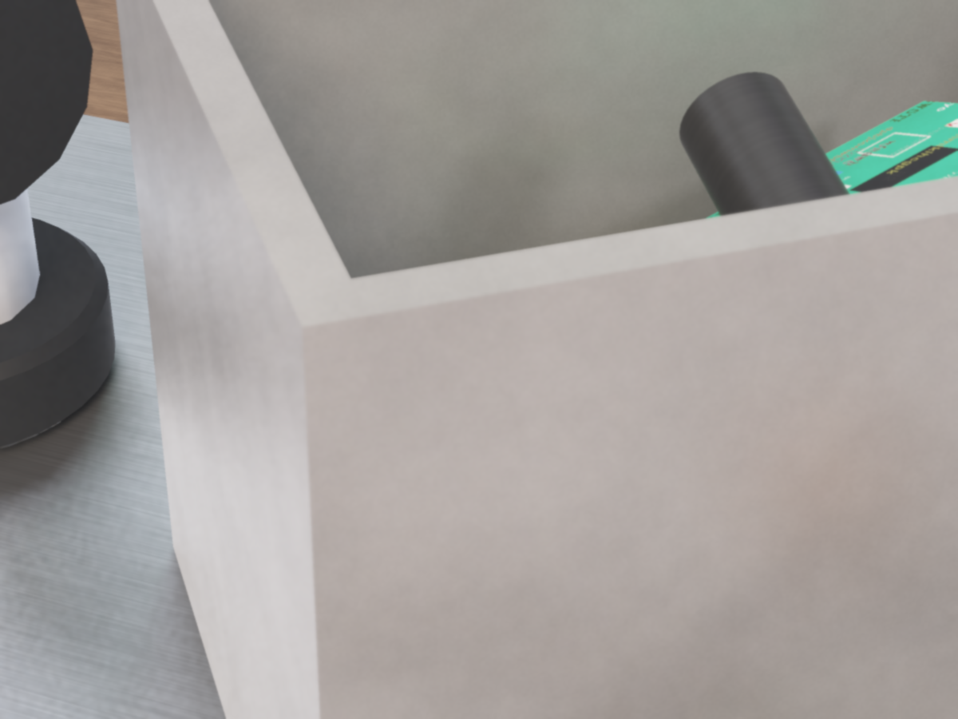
<question>Give me the depth of the spot at pixel (535, 698). I need it in m.</question>
<answer>Maybe 0.389 m.</answer>
<question>Which has the larger distance to the camera, the spot at pixel (520, 72) or the spot at pixel (473, 598)?</question>
<answer>the spot at pixel (520, 72)</answer>
<question>Check which of the spot at pixel (318, 599) and the spot at pixel (777, 663) is farther from the camera.</question>
<answer>Probably the spot at pixel (777, 663).</answer>
